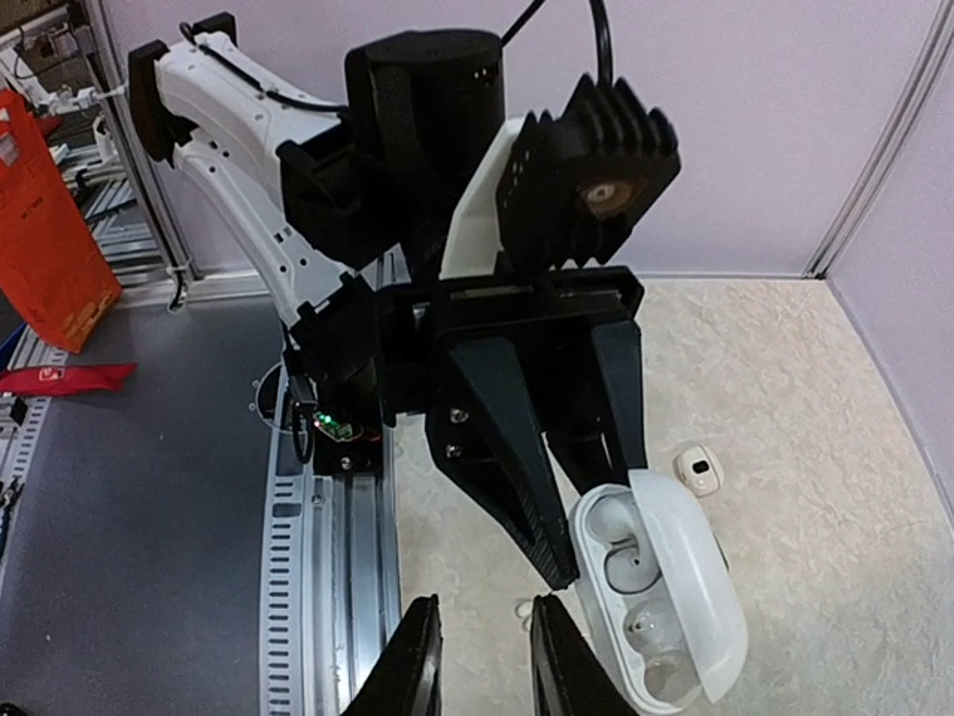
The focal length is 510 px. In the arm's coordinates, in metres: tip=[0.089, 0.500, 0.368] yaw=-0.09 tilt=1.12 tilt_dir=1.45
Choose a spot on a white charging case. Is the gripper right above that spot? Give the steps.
White charging case: at (667, 625)
Spot straight below the gripper: (462, 684)
Gap right in the image ≈ 0.047 m
Gap up in the image ≈ -0.002 m
Image right, in the arm's axes = (cos(yaw), sin(yaw)) = (cos(-0.09), sin(-0.09)) = (0.996, -0.090)
Image up, in the arm's axes = (-sin(yaw), cos(yaw)) = (0.090, 0.996)
Move = gap right × image right + gap up × image up = 0.047 × (0.996, -0.090) + (-0.002) × (0.090, 0.996) = (0.047, -0.006) m
New position = tip + move = (0.089, 0.500) + (0.047, -0.006) = (0.136, 0.494) m
Length of the move = √(0.047² + (-0.006)²) = 0.047 m
Lined up (within 0.02 m)? 0.047 ≥ 0.02, so no
